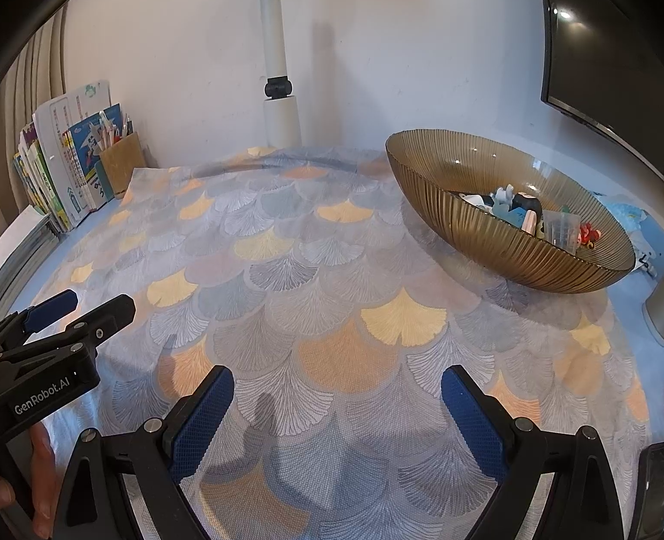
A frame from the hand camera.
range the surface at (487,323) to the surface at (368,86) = 36.0 cm
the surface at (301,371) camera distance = 14.3 cm
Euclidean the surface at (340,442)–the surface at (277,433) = 3.3 cm
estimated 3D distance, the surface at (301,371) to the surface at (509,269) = 14.5 cm
